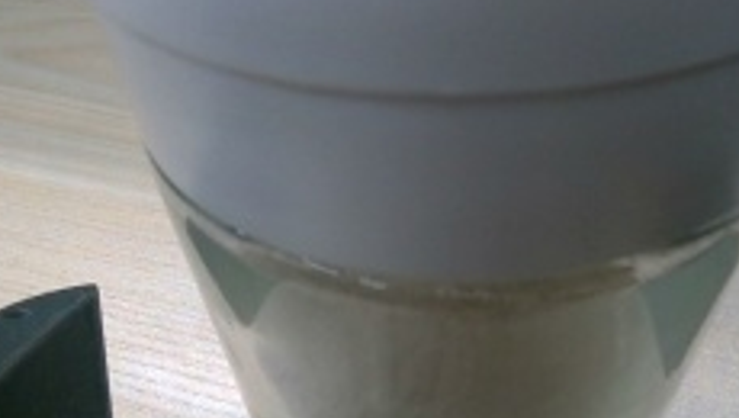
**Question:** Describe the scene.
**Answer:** A close-up, slightly blurry view shows a tapered container with a smooth grey upper part and a see-through lower part. It is on a surface with a light wood grain. A dark gripper finger pokes in at the lower left.

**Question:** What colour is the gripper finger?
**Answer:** Dark, nearly black

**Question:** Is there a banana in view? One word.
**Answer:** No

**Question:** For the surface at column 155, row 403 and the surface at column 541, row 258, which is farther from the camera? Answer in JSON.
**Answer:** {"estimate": "surface at column 155, row 403"}

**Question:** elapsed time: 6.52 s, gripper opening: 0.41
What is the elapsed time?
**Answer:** 6.52 s

